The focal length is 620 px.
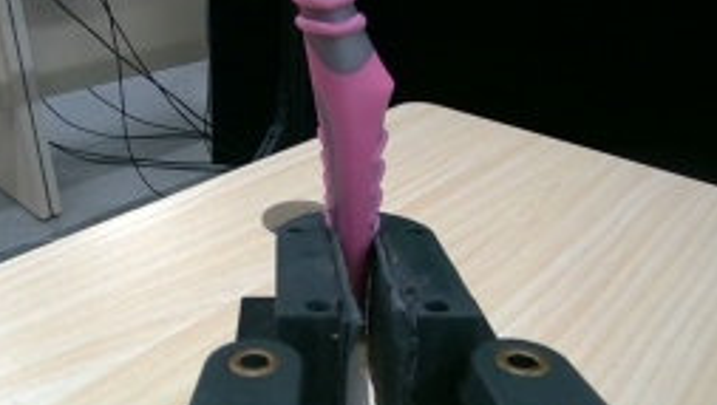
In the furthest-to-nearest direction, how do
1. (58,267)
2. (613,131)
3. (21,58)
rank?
(21,58) > (613,131) > (58,267)

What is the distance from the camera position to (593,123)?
1101mm

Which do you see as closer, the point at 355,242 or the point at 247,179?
the point at 355,242

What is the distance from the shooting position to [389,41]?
1271 millimetres

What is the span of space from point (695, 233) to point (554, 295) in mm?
129

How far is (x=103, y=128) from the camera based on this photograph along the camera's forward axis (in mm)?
1936

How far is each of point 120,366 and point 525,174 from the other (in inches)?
12.64

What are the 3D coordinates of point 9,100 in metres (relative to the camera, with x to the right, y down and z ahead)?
(-0.783, -0.230, 1.317)

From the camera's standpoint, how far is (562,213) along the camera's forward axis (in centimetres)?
41.7

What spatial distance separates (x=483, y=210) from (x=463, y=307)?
0.346 metres

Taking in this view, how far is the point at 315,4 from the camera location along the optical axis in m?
0.076

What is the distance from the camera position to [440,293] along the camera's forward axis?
0.081 m

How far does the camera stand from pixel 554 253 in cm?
37.5

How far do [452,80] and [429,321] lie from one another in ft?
3.910

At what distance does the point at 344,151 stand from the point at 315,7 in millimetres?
19

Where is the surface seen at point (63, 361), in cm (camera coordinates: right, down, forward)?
(-13.3, 7.1, 26.3)

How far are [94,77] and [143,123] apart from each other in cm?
50.6

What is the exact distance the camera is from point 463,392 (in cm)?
7.4

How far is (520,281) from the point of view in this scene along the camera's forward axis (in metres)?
0.348

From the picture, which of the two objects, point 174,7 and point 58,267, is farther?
point 174,7

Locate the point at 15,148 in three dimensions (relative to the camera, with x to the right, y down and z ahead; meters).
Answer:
(-0.851, -0.135, 1.454)

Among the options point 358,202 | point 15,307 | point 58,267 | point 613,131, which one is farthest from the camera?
point 613,131

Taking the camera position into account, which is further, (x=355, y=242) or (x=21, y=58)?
(x=21, y=58)
